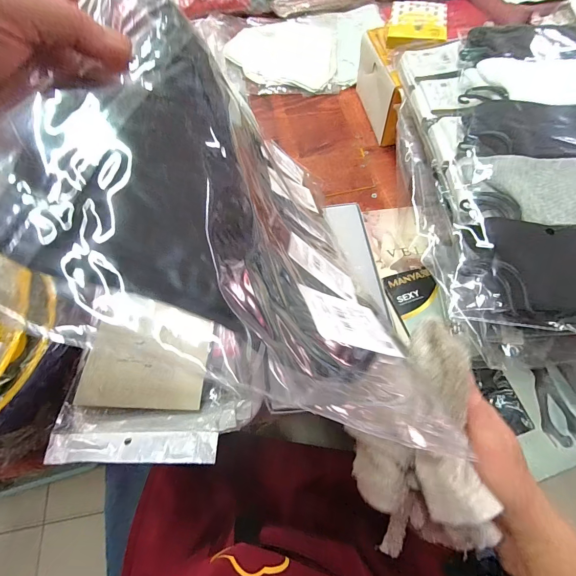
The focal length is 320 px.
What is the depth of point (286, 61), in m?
0.83
